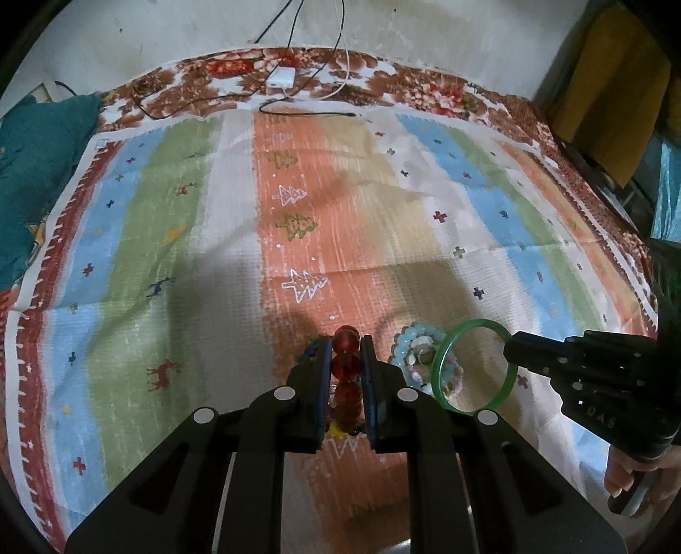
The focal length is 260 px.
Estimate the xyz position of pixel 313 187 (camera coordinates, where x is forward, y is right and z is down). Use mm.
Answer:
(321, -41, -121)

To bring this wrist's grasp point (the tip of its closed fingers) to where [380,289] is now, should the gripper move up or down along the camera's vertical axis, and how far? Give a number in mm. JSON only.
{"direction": "up", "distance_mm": 27}

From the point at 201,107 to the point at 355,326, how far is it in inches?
22.17

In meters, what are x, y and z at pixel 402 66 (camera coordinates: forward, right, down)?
(0.637, 0.192, -0.716)

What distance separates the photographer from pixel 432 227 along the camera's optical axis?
316mm

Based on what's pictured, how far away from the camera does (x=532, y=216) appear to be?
402mm

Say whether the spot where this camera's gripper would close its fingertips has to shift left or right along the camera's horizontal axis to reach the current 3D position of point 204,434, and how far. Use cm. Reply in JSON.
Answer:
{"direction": "left", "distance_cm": 3.9}

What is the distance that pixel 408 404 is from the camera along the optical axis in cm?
7.2

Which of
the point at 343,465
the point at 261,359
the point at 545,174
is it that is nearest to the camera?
the point at 343,465

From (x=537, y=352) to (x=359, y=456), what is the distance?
5.91 inches

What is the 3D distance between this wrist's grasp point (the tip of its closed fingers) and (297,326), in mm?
100

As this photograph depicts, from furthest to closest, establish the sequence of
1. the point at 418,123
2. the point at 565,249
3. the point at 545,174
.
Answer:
the point at 545,174 > the point at 418,123 > the point at 565,249

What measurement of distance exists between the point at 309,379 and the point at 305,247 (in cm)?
19.0

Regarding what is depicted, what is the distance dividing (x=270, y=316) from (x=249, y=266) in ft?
0.178

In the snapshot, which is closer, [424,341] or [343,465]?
[343,465]

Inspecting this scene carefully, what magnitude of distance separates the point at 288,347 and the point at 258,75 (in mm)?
694

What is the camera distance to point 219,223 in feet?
0.858

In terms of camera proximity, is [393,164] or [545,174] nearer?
[393,164]

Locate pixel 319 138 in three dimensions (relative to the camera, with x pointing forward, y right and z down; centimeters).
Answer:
(38.5, -4.2, -23.5)

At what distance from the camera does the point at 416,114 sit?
53.9cm

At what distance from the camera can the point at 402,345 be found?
22.8cm

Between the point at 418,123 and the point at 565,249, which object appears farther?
the point at 418,123

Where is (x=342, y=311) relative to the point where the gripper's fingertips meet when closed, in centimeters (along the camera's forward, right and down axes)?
(10.6, -0.2, -0.8)

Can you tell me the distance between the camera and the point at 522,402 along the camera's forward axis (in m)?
0.204

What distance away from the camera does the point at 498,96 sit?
727 mm

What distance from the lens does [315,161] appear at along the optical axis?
351mm

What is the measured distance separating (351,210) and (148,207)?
26.5 cm
